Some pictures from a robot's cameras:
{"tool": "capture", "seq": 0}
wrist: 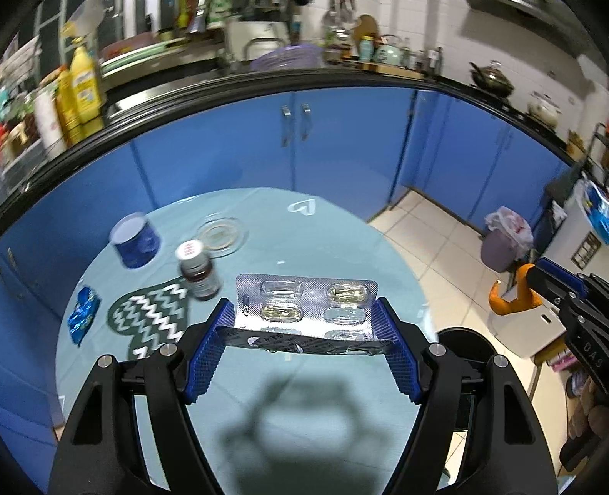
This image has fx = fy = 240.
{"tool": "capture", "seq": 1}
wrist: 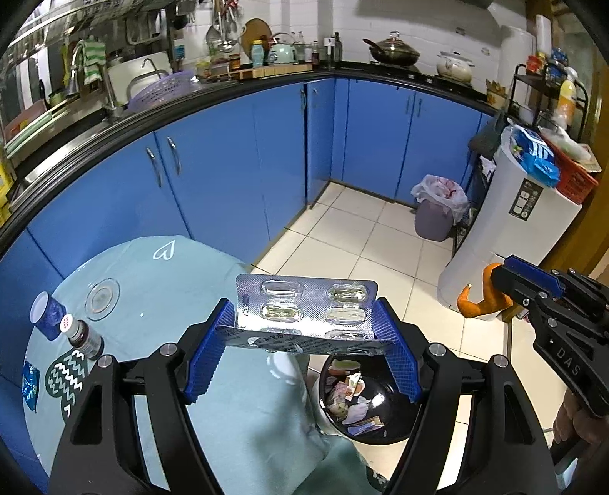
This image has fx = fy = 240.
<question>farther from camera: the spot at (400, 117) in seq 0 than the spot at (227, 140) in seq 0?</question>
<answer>Yes.</answer>
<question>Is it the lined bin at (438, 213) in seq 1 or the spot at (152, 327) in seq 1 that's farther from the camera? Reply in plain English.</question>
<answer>Seen from the camera, of the lined bin at (438, 213) in seq 1 and the spot at (152, 327) in seq 1 the further one is the lined bin at (438, 213) in seq 1.</answer>
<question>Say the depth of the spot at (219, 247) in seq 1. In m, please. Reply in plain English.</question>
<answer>The z-distance from the camera to the spot at (219, 247) in seq 1 is 0.819 m.</answer>
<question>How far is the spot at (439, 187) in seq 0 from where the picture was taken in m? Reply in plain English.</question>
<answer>The spot at (439, 187) in seq 0 lies at roughly 1.344 m from the camera.</answer>
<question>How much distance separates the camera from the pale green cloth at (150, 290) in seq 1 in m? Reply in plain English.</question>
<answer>The photo places the pale green cloth at (150, 290) in seq 1 at a depth of 0.301 m.</answer>
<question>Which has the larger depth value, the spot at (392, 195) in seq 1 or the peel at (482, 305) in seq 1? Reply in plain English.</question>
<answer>Of the spot at (392, 195) in seq 1 and the peel at (482, 305) in seq 1, the more remote from the camera is the spot at (392, 195) in seq 1.</answer>
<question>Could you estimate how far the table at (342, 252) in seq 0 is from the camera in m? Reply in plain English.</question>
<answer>The camera is separated from the table at (342, 252) in seq 0 by 0.331 m.</answer>
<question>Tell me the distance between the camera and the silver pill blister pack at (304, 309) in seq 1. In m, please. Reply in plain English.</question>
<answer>The silver pill blister pack at (304, 309) in seq 1 lies at roughly 0.111 m from the camera.</answer>
